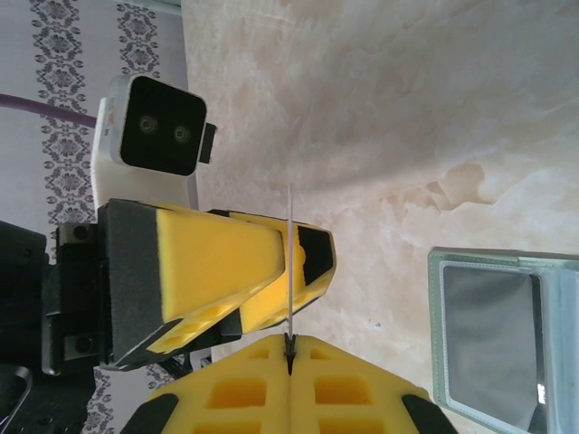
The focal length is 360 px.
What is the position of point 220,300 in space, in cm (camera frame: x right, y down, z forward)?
(-2.1, 2.4, 10.6)

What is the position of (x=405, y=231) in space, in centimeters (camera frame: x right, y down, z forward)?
(8.4, 0.7, 25.6)

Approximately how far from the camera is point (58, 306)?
0.132 meters

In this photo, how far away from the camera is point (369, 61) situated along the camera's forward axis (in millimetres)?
274

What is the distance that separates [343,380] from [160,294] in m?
0.061

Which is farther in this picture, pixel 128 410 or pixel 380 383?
pixel 128 410

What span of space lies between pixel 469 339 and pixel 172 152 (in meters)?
0.204

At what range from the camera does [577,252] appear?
170 millimetres

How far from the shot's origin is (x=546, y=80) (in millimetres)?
175

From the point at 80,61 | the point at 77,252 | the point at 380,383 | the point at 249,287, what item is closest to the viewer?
the point at 380,383

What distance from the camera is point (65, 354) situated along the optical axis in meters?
0.135

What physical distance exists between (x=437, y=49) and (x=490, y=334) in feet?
0.583

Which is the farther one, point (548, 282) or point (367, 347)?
point (367, 347)

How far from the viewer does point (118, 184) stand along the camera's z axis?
16.7 centimetres

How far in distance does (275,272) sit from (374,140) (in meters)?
0.197

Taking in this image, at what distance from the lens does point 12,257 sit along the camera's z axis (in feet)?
0.578

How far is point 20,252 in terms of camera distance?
181 mm
